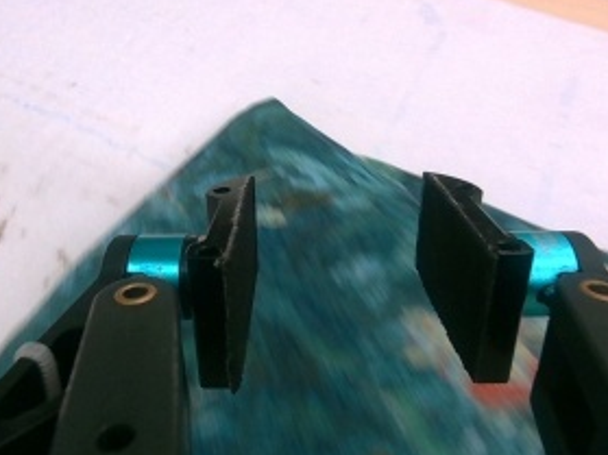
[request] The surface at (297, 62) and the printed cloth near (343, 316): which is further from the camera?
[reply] Probably the surface at (297, 62).
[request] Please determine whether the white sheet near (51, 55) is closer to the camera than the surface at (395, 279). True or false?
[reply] False.
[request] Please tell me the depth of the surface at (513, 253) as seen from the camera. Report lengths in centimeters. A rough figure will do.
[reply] 8 centimeters or so.
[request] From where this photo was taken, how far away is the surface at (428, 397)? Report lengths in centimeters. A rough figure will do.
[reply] 15 centimeters or so.
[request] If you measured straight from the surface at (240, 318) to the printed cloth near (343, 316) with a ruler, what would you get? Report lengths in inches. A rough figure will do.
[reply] 3 inches
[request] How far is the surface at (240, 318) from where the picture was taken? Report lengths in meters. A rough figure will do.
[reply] Estimated at 0.09 meters.
